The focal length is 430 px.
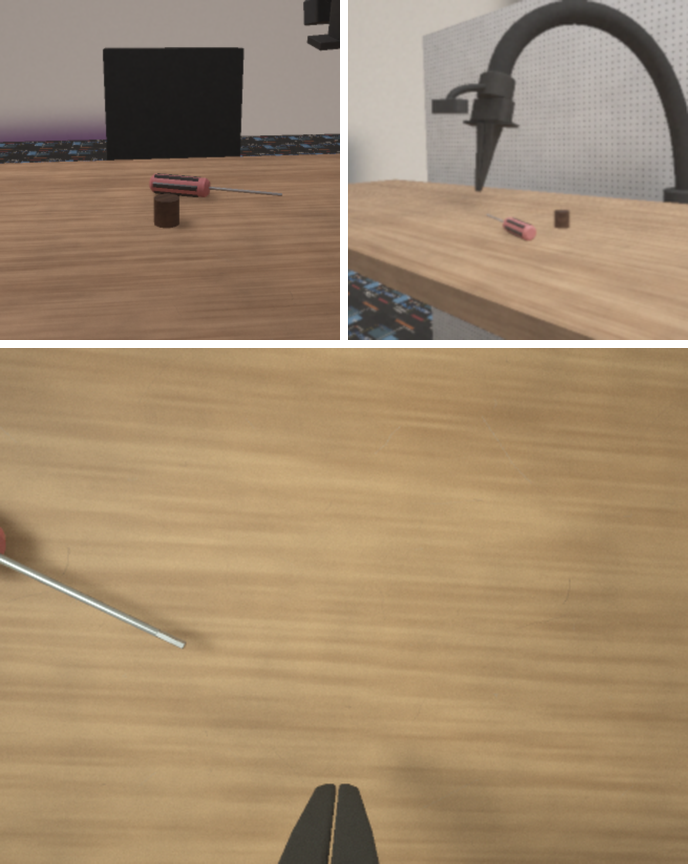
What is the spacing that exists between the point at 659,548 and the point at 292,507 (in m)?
0.15

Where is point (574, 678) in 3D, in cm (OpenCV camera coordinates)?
(9.4, 2.9, 17.1)

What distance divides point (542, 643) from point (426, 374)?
0.12 meters

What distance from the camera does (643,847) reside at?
0.572 ft

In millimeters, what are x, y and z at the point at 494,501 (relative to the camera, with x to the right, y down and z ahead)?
(60, -41, 167)

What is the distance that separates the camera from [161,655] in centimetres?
16.7

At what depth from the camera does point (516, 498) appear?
167 mm

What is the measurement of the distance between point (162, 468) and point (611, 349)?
0.18 m

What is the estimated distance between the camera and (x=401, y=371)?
0.16 metres

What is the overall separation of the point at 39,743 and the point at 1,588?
59 millimetres

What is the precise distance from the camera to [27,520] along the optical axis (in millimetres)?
164

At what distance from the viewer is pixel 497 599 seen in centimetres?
16.9

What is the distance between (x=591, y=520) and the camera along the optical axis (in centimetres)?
16.8

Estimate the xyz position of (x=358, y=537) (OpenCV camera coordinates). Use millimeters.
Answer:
(6, -26, 167)

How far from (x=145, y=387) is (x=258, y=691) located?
0.395ft

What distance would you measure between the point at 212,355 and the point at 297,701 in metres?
0.13

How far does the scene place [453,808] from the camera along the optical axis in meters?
0.17

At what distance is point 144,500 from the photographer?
0.540ft
